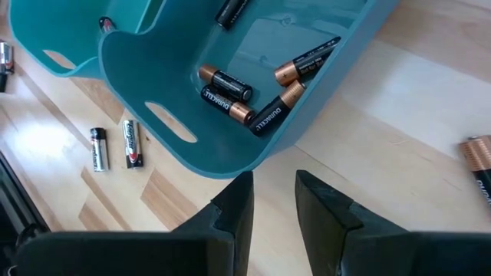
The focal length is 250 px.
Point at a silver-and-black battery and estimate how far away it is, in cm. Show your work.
Location: (97, 131)
Edges: (97, 127), (101, 171)
Size in pixels = √((101 - 97)² + (171 - 127)²) = 44 px
Actual size ≈ 4.9 cm
Distance from the camera = focal length × actual size / size in pixels = 250 × 4.9 / 44 = 27.8 cm
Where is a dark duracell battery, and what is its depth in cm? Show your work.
Location: (270, 117)
Edges: (253, 132), (305, 86)
Size in pixels = √((305 - 253)² + (132 - 86)²) = 69 px
Actual size ≈ 4.8 cm
Distance from the camera = focal length × actual size / size in pixels = 250 × 4.8 / 69 = 17.4 cm
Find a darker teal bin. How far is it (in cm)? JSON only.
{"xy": [152, 60], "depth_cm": 18.9}
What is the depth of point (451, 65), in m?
0.142
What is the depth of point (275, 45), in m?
0.189
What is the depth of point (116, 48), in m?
0.163
